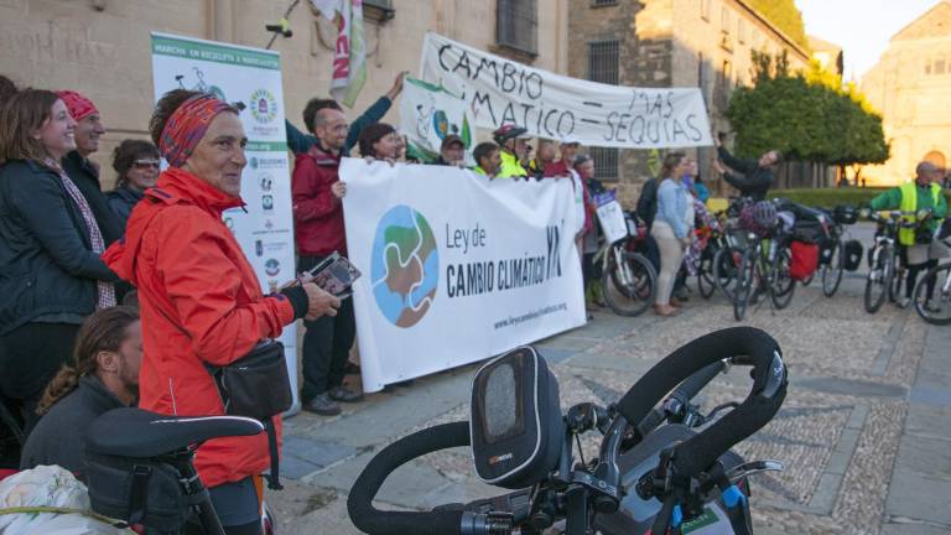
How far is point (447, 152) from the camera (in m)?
7.33
